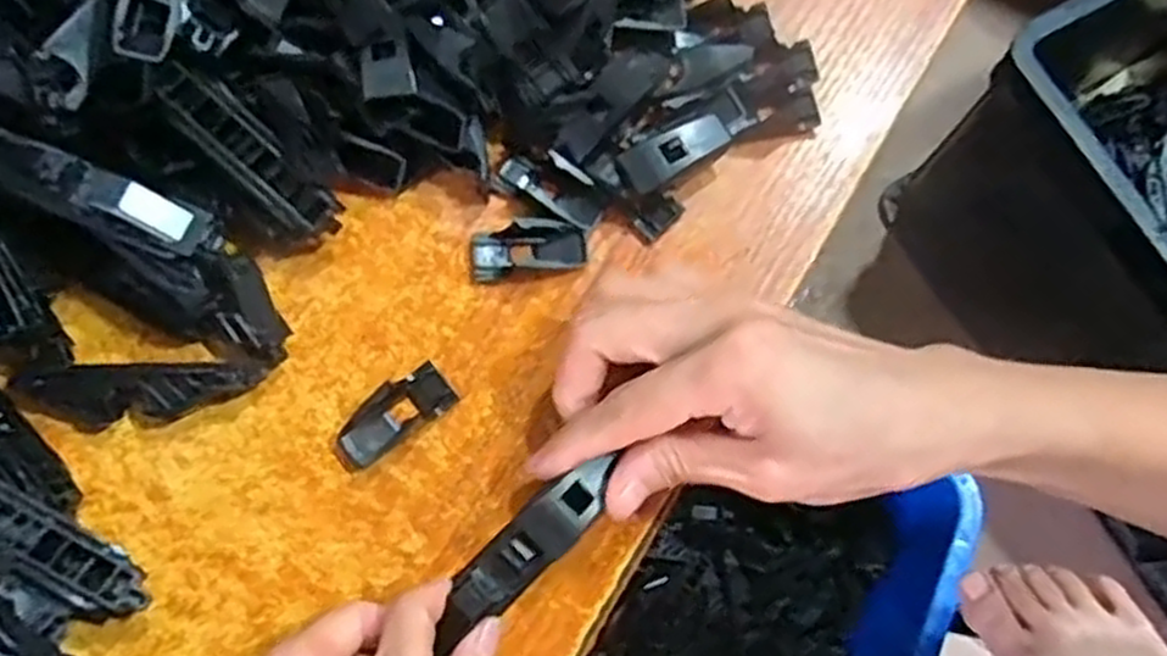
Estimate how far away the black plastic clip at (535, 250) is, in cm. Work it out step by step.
Edges: (469, 257), (585, 238)
Physical size: about 4.3 cm
Apparent size = sqrt((585 - 469)^2 + (257 - 238)^2) = 118 px
Focal length: about 910 px
Depth = focal length * physical size / apparent size = 910 * 4.3 / 118 = 33.2 cm
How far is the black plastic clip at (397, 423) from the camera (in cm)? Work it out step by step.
Edges: (336, 453), (443, 377)
Physical size: about 4.6 cm
Apparent size = sqrt((443 - 336)^2 + (453 - 377)^2) = 131 px
Depth = focal length * physical size / apparent size = 910 * 4.6 / 131 = 32.0 cm
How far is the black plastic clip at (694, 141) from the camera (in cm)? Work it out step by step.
Edges: (625, 180), (746, 107)
Physical size: about 5.2 cm
Apparent size = sqrt((746 - 625)^2 + (180 - 107)^2) = 141 px
Depth = focal length * physical size / apparent size = 910 * 5.2 / 141 = 33.6 cm
